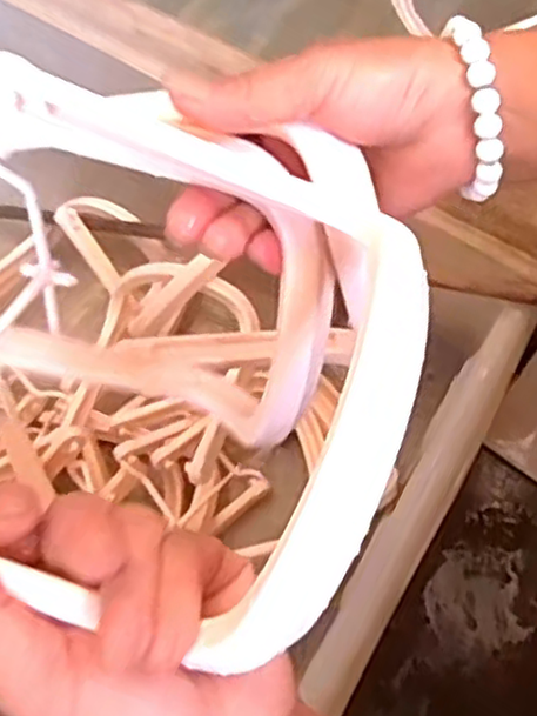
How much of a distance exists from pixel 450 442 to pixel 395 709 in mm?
280

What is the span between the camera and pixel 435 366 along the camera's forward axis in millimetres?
813

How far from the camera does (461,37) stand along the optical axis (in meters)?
0.300

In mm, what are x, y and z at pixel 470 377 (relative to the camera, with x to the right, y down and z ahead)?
(157, 15, 607)

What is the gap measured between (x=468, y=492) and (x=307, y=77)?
22.65 inches

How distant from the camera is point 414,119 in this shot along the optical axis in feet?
0.980

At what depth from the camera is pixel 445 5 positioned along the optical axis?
2.687ft

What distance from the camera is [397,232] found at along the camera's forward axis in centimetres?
27.7

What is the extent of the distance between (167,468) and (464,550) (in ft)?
0.963

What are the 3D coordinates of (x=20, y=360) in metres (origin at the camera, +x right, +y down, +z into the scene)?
(-0.126, -0.001, 0.436)

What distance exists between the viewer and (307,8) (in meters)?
0.818

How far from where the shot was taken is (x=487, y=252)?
0.602 m

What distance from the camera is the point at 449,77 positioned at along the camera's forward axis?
0.296m

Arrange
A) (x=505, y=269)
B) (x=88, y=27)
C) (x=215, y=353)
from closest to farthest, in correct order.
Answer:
(x=215, y=353)
(x=505, y=269)
(x=88, y=27)

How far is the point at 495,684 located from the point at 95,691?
58.1 cm

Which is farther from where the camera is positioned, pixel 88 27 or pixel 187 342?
pixel 88 27

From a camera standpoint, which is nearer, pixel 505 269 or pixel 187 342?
pixel 187 342

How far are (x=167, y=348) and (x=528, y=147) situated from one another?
23.8 centimetres

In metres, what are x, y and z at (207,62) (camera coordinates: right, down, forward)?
(-0.052, -0.255, 0.677)

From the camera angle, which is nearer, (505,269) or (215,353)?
(215,353)

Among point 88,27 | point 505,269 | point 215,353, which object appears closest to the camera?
point 215,353

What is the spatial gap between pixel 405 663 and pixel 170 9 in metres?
0.716

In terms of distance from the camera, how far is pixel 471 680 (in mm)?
739
